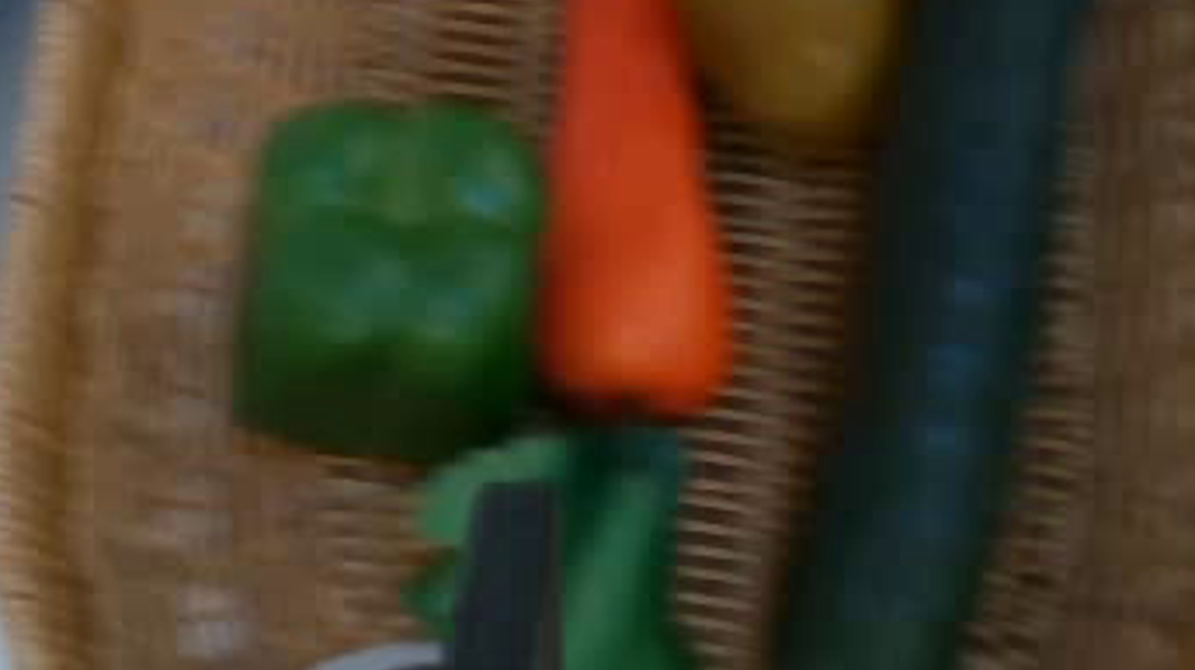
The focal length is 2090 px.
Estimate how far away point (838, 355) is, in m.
0.427
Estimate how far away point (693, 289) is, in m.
0.433
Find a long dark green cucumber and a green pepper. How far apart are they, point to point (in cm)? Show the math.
Long dark green cucumber: pixel (918, 470), depth ≈ 40.3 cm
Green pepper: pixel (387, 314), depth ≈ 39.7 cm
Gap across the image ≈ 10.6 cm
Depth gap = 40.3 − 39.7 = 0.6 cm
Straight-line distance = √(gap across the image² + depth gap²) = √(10.6² + 0.6²) = 10.6 cm
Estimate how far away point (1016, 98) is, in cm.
41.2
